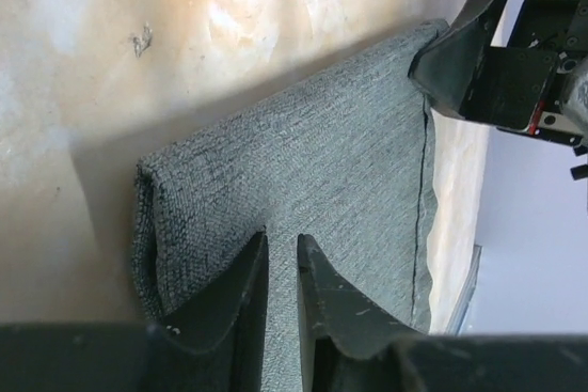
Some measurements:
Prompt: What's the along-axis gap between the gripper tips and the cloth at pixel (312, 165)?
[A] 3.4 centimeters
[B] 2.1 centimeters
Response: A

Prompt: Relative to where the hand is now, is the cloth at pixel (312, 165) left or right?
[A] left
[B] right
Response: B

